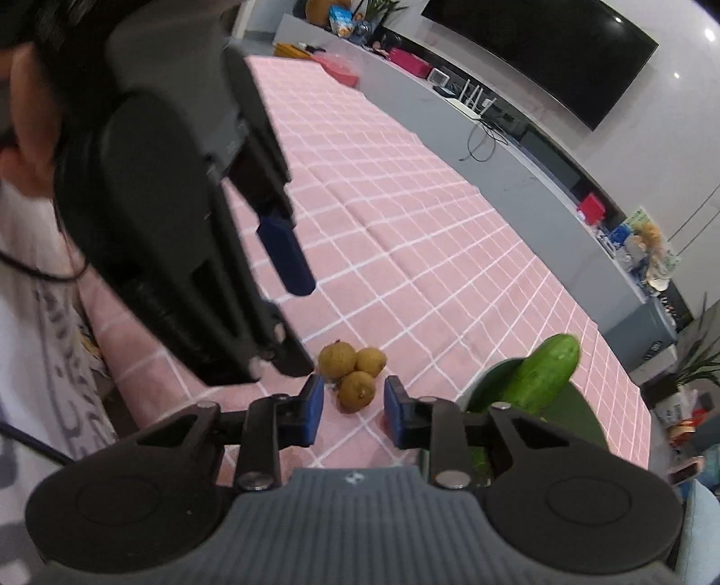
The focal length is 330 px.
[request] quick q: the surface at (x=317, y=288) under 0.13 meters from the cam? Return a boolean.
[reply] false
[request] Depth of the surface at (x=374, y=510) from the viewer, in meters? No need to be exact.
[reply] 0.04 meters
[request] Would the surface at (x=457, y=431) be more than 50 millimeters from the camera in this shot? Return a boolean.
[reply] true
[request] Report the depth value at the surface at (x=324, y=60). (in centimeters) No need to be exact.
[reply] 167 centimeters
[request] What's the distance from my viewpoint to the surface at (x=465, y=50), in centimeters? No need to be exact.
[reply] 148 centimeters
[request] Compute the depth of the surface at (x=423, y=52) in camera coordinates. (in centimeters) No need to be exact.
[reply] 167 centimeters
